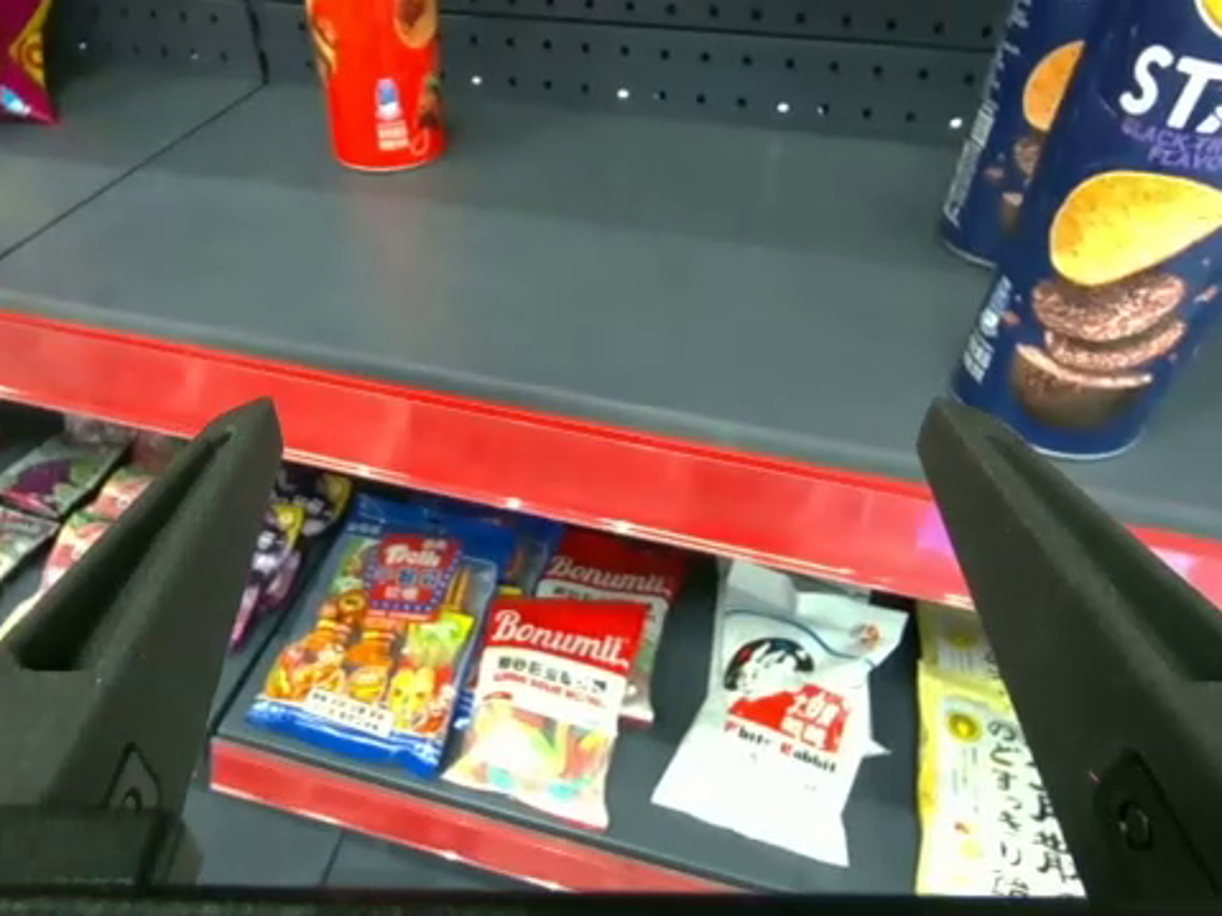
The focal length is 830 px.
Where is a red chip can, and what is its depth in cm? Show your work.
Location: (360, 62)
Endpoints: (325, 85), (440, 80)
Apparent size = sqrt((440 - 325)^2 + (85 - 80)^2) = 115 px
Real size: about 6.1 cm
Distance from the camera = focal length * real size / apparent size = 830 * 6.1 / 115 = 44.0 cm
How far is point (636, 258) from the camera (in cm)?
39.9
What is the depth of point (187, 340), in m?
0.35
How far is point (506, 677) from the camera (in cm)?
67.0
